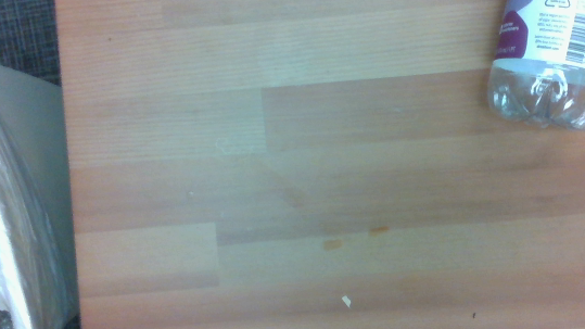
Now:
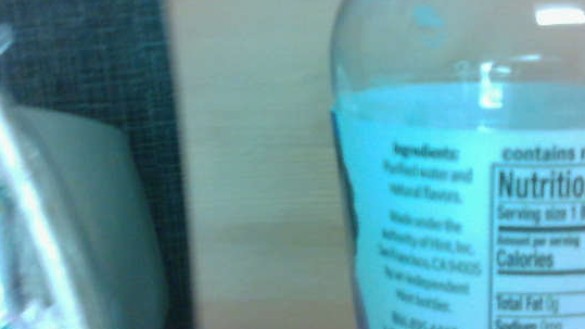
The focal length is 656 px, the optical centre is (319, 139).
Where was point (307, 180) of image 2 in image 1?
[128, 66]
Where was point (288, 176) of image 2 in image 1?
[112, 64]
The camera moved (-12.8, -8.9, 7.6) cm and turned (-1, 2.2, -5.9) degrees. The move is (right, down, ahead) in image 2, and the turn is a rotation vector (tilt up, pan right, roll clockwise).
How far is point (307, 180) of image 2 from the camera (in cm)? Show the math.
In image 1: (128, 66)
Lens distortion: small
Corrected for the turn = (128, 66) rotated by (1, -2.2, 5.9) degrees = (109, 33)
Parallax in x = 109 - 307 = -198 px
Pixels from centre = 109 - 319 = -210 px
Depth = (focal length * move right - pixels from centre * move ahead) / parallax = (656 * (-12.8) - (-210) * 7.6) / (-198) = (-8396.8 - (-1596)) / (-198) = -6800.8 / (-198) = 34.3 cm
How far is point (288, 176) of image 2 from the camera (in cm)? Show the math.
In image 1: (112, 64)
Lens distortion: small
Corrected for the turn = (112, 64) rotated by (1, -2.2, 5.9) degrees = (93, 29)
Parallax in x = 93 - 288 = -195 px
Pixels from centre = 93 - 319 = -226 px
Depth = (focal length * move right - pixels from centre * move ahead) / parallax = (656 * (-12.8) - (-226) * 7.6) / (-195) = (-8396.8 - (-1717.6)) / (-195) = -6679.2 / (-195) = 34.3 cm
